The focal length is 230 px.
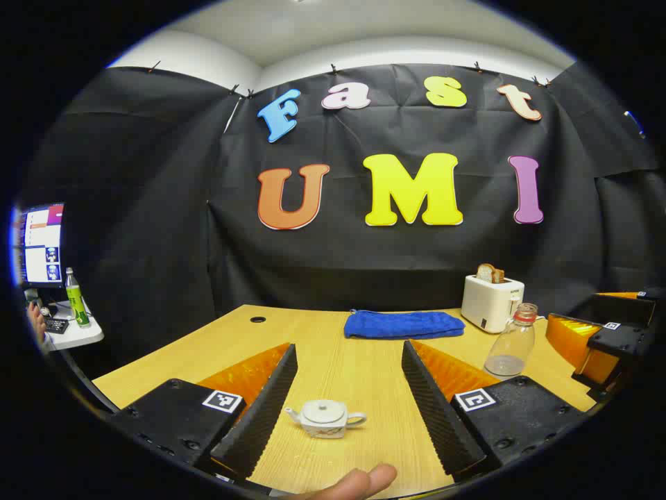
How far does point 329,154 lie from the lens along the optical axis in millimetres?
821

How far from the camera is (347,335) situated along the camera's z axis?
553 mm

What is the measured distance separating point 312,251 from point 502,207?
0.718m

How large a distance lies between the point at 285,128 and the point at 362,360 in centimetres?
107.7

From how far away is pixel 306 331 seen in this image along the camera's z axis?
601 mm

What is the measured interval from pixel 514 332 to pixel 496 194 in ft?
2.288

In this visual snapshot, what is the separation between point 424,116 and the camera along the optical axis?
686 millimetres

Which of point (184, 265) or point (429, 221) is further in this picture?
point (184, 265)

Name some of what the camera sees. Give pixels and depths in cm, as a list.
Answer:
- lidded teapot (325, 419): 15.5 cm

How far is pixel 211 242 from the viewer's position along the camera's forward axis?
0.911 meters

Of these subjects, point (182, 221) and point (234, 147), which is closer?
point (182, 221)

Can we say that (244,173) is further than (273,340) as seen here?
Yes

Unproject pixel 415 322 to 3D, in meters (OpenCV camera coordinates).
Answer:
(0.227, 0.231, 0.560)

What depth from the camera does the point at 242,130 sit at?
941 millimetres

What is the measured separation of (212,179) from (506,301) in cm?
127.9

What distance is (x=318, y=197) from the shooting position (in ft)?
2.671

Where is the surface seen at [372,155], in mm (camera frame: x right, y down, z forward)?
(141, -397, 746)

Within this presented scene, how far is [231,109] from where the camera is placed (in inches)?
37.62
